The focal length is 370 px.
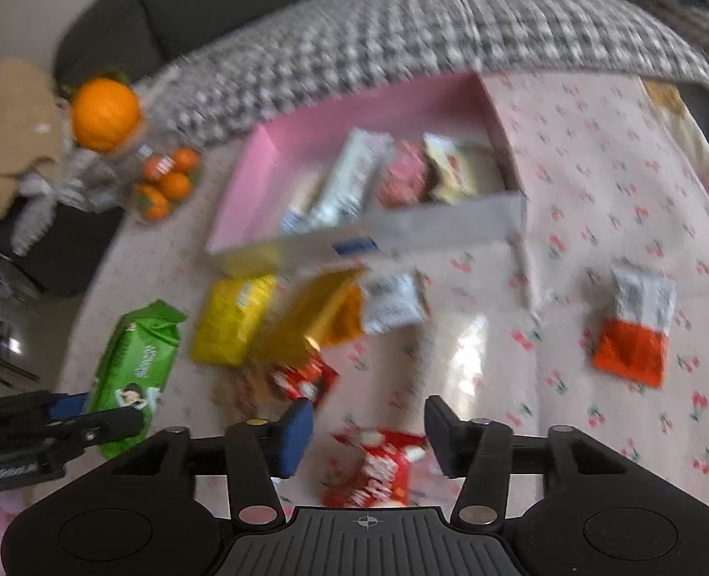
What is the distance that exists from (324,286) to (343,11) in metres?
0.53

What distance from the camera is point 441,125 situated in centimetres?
34.5

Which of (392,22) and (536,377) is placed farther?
(392,22)

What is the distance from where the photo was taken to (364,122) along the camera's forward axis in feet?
1.26

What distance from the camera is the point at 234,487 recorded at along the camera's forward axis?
63 millimetres

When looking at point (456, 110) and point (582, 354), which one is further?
point (456, 110)

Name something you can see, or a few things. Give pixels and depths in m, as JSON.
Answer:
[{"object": "yellow pack", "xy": [232, 319], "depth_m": 0.283}, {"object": "orange-and-white bar", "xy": [634, 330], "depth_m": 0.176}, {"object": "white pack", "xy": [394, 304], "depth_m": 0.237}, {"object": "red snack pack", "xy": [376, 464], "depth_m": 0.166}, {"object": "gold pack", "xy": [317, 314], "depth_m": 0.234}]

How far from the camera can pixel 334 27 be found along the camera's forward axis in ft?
1.43

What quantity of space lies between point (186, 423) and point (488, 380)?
9.20 inches

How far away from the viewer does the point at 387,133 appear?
36.6 cm

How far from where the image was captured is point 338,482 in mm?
203

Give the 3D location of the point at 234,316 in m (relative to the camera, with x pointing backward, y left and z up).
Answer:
(-0.285, 0.095, -0.021)

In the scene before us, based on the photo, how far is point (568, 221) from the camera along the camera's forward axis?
0.24 metres

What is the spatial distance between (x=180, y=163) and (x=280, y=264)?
26.3cm

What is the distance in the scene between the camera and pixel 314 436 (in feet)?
0.74

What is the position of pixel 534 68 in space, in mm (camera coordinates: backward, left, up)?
(-328, -194, 248)

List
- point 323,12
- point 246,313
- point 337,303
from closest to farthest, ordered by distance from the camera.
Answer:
point 337,303 < point 246,313 < point 323,12

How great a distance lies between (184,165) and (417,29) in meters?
0.34
